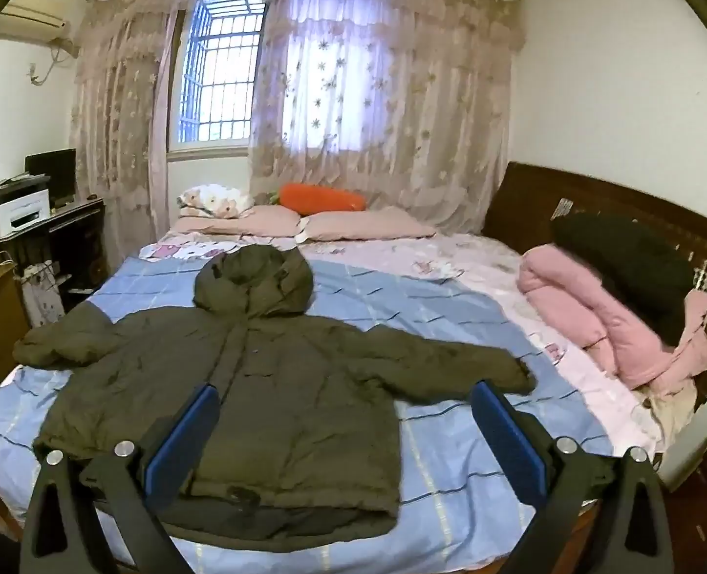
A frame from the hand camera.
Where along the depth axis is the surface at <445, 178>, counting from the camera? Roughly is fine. The depth is 1.8 m.
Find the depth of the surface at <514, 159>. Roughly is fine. That's 1.7 m.
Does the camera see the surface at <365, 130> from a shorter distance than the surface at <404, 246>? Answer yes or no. no
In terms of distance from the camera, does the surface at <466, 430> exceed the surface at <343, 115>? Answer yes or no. no
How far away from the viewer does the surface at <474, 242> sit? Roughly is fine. Maybe 1.5 m.
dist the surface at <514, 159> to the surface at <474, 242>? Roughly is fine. I'd say 0.8 m.
